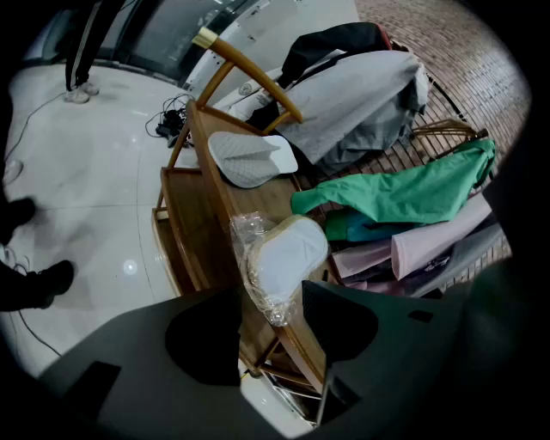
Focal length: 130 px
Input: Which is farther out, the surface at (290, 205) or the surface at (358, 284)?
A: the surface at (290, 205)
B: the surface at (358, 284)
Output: B
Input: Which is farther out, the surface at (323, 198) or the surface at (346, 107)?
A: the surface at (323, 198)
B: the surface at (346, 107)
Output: B
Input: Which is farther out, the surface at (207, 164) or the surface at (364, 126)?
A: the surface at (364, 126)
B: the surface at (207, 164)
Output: A
